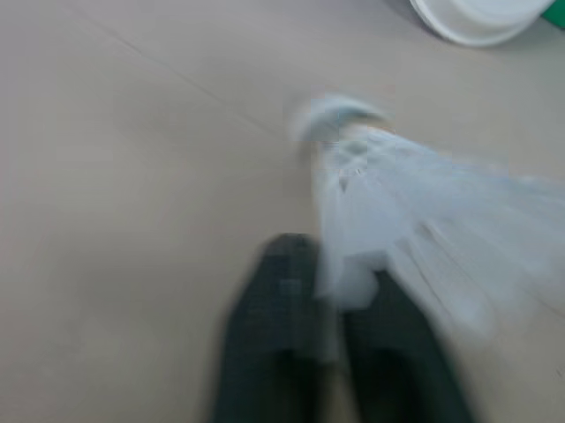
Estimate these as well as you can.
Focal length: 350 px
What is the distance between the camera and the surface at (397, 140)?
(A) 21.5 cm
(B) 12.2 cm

B

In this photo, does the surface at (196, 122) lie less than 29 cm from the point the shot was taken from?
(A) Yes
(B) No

A

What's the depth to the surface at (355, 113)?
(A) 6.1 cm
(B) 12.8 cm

B

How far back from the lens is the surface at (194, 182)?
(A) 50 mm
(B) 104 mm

B

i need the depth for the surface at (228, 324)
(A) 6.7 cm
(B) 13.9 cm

A

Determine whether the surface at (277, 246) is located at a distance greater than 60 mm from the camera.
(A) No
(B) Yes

B

